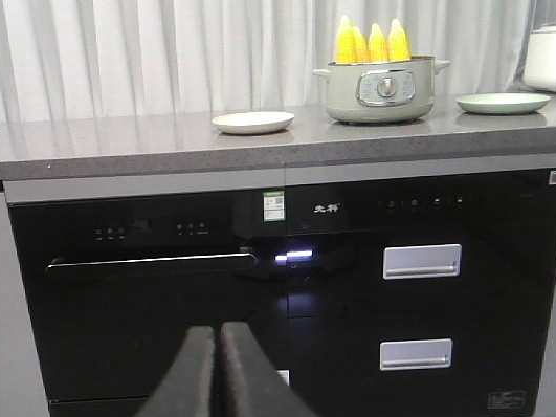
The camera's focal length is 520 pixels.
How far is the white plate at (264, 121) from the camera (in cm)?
117.9
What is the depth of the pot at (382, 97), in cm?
110.3
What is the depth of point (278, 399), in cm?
7.4
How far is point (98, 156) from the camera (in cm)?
105.8
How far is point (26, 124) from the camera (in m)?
1.606
